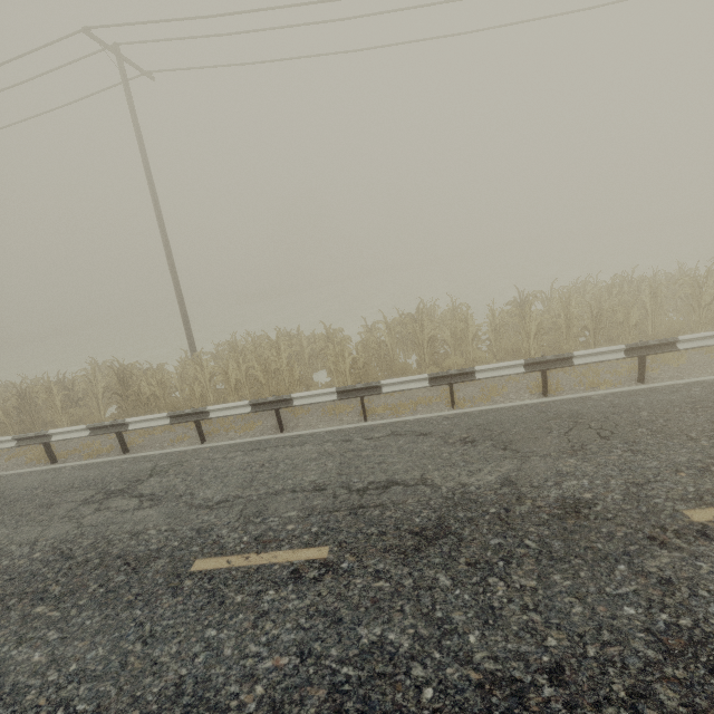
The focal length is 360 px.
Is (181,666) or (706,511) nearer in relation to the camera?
(181,666)

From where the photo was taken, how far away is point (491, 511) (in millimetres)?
4543

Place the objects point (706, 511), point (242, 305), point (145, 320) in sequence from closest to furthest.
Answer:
point (706, 511), point (242, 305), point (145, 320)

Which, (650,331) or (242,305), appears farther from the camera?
(242,305)

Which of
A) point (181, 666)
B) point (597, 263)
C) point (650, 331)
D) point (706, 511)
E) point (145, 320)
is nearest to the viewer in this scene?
point (181, 666)

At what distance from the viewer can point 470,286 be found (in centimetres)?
3309

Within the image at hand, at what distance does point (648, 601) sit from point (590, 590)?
1.44 feet

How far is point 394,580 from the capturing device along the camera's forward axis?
12.6 feet

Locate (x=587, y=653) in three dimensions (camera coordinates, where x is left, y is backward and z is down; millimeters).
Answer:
(-1869, -2896, 2403)

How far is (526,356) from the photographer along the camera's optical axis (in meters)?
9.56

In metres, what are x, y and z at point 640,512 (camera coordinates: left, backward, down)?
(-3.27, -4.11, 1.79)

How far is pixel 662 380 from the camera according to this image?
24.9ft

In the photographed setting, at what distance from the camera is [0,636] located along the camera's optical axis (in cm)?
404

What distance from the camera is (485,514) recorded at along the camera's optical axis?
450cm

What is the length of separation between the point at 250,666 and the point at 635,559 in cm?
386

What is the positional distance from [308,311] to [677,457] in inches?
1339

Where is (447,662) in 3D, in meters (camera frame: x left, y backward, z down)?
(-0.77, -3.01, 2.57)

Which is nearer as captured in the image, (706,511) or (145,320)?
(706,511)
